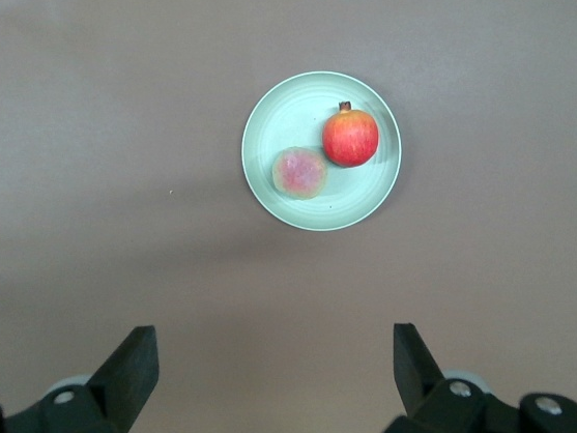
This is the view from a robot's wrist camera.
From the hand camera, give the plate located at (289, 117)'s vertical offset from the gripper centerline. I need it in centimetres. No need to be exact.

Up: 11 cm.

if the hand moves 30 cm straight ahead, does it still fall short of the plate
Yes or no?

Yes.

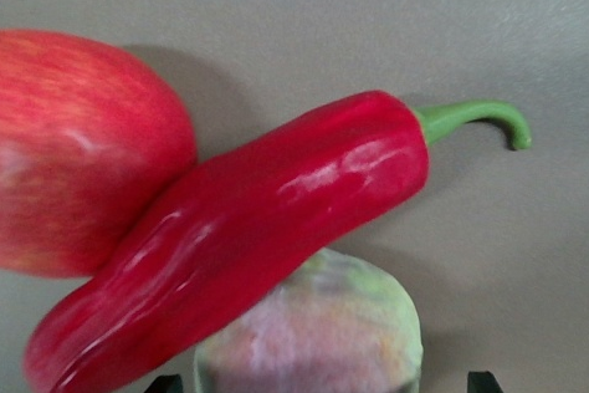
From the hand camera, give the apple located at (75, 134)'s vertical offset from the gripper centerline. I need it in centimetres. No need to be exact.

Up: 8 cm.

